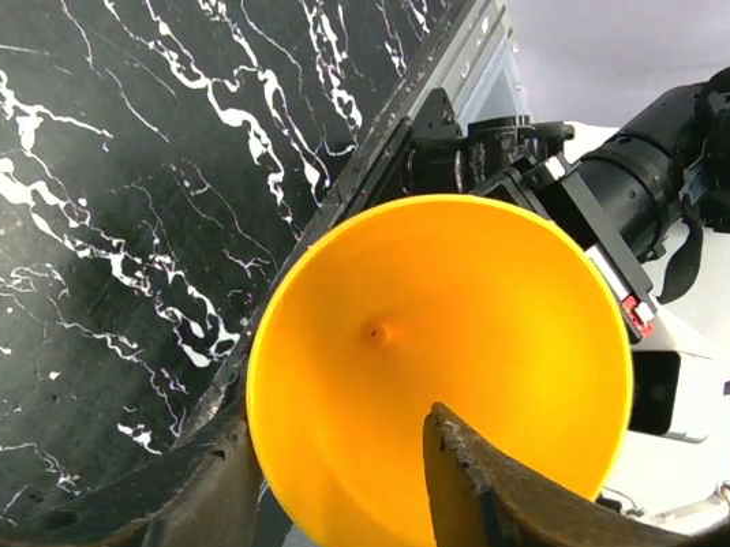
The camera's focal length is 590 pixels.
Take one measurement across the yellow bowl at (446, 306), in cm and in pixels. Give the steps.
Real span: about 8.7 cm
Edges: (263, 471), (605, 285)
Apparent span = sqrt((605 - 263)^2 + (471 - 285)^2) = 389 px
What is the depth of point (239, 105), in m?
0.413
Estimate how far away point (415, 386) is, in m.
0.173
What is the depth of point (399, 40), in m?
0.557
